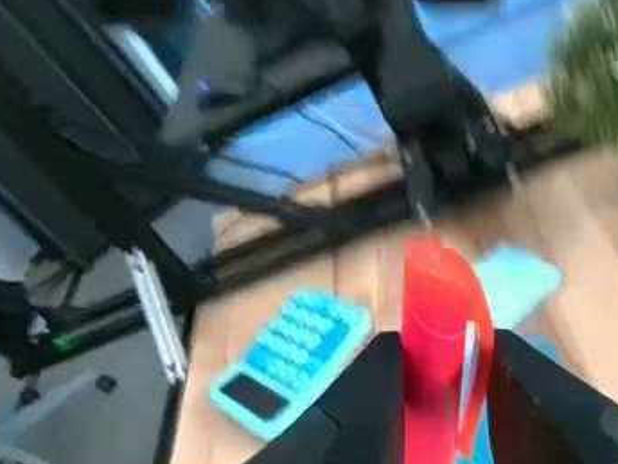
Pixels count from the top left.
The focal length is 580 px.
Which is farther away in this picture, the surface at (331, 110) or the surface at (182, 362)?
the surface at (331, 110)
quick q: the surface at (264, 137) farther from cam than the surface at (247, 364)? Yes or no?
yes
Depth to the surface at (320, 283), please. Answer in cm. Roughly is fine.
65 cm
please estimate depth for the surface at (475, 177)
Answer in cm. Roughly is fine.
62 cm
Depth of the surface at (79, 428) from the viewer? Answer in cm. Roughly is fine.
202 cm
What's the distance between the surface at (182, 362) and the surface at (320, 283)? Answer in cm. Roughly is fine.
18 cm
